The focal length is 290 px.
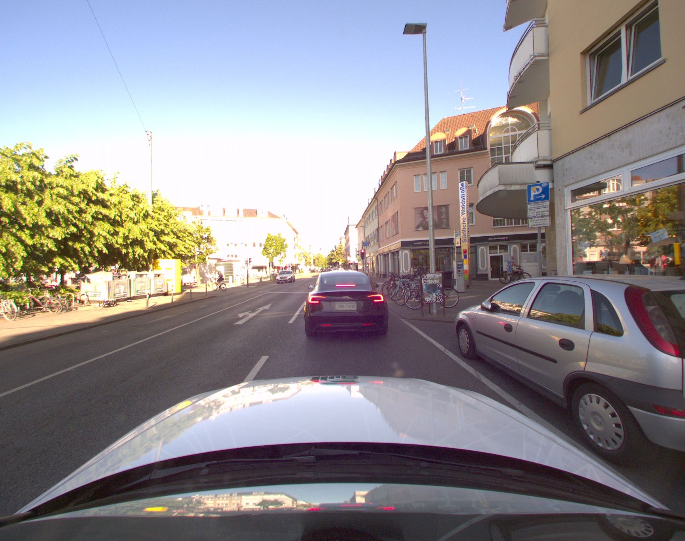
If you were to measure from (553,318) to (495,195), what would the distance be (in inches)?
308

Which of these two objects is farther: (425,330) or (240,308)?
(240,308)

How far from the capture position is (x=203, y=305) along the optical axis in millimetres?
13943

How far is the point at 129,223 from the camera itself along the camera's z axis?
15.7m

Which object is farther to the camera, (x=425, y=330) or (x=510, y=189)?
(x=510, y=189)

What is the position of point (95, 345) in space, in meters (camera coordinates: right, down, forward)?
(-5.60, 1.67, 6.33)

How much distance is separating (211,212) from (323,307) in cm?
8186

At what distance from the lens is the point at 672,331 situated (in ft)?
7.15

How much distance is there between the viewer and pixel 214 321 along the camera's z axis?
871cm

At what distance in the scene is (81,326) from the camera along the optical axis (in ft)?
29.1

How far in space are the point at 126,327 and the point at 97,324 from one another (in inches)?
60.9

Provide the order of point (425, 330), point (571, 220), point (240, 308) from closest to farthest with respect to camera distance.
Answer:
point (425, 330), point (571, 220), point (240, 308)

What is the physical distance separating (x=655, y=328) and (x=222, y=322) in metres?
8.76

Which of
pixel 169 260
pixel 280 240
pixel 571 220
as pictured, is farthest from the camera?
pixel 280 240

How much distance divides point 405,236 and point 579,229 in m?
19.2

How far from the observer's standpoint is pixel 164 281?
59.1ft

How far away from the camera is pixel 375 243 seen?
4311 centimetres

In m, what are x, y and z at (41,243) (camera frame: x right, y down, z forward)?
(-12.41, -1.11, 11.38)

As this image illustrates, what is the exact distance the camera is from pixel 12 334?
7662 mm

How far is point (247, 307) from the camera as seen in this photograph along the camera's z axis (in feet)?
39.0

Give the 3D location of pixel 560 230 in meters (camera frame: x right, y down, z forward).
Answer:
(6.28, -1.14, 8.62)

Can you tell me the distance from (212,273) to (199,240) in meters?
11.2

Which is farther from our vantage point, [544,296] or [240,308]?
[240,308]
